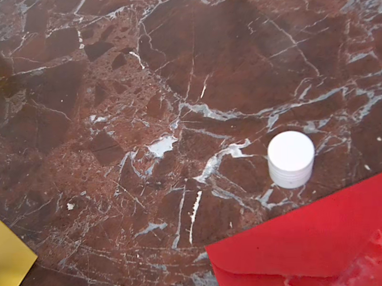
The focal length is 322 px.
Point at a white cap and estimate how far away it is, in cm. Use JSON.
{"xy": [290, 157], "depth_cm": 17.4}
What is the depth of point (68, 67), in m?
0.31
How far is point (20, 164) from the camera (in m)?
0.27
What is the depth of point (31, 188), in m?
0.25
